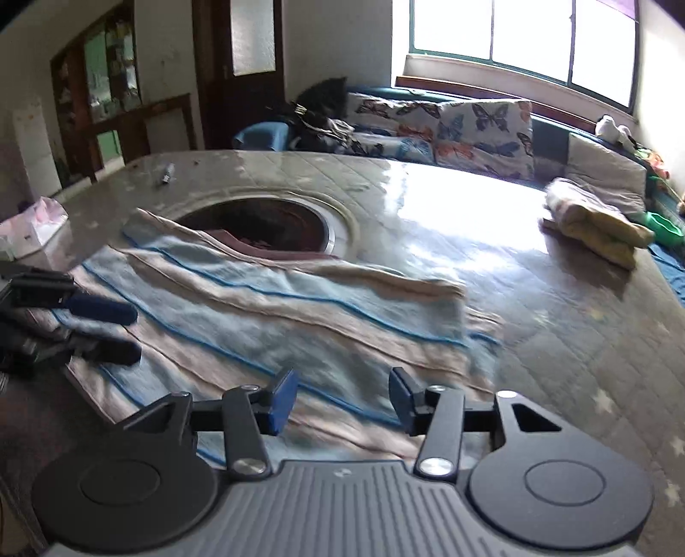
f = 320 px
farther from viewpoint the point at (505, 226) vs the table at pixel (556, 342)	The point at (505, 226)
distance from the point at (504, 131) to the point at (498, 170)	24 centimeters
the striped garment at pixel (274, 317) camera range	22 centimeters
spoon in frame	False
